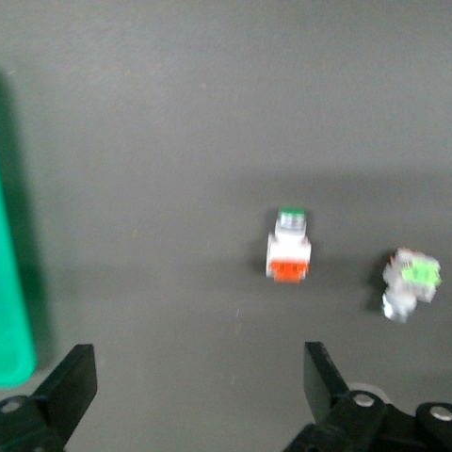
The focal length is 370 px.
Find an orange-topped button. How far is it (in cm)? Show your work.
Pixel: (289, 250)
Edges: (286, 280), (291, 208)
Apparent size = sqrt((291 - 286)^2 + (280 - 208)^2) = 72 px
Actual size ≈ 6.7 cm
Distance from the camera = focal length * actual size / apparent size = 370 * 6.7 / 72 = 34.4 cm
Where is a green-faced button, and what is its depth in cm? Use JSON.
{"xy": [410, 277], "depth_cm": 33.2}
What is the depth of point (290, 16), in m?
0.295
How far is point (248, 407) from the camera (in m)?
0.422
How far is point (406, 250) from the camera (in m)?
0.354
